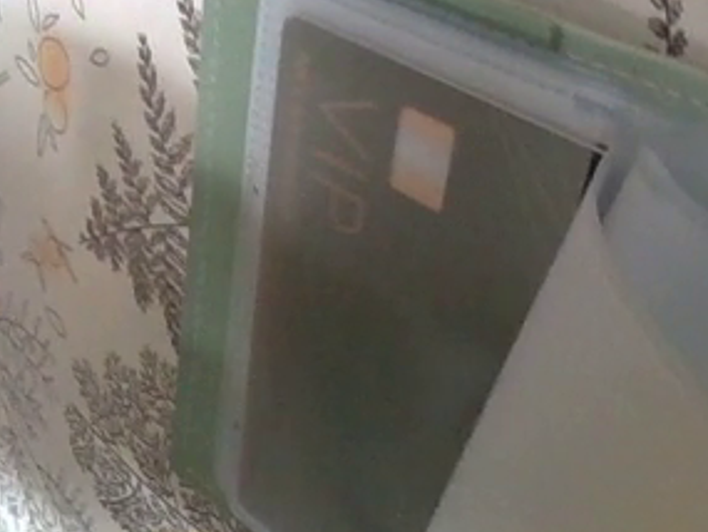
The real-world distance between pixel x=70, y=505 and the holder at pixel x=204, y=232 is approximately 117 millimetres.
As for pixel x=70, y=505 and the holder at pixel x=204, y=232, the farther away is pixel x=70, y=505.
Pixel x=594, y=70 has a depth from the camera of 99 millimetres.
